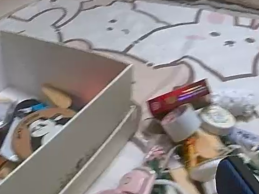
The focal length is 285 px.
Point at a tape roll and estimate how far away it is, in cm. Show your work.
Location: (180, 122)
Opposite edges: (166, 133), (197, 113)
Size in pixels = sqrt((197 - 166)^2 + (133 - 113)^2) = 37 px
Actual size: about 4.5 cm
Distance from the camera = focal length * actual size / size in pixels = 285 * 4.5 / 37 = 34.7 cm
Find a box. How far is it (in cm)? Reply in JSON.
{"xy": [48, 173], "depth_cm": 25.1}
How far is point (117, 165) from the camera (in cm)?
35.8
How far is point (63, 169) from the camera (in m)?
0.27
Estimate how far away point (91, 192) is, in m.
0.32
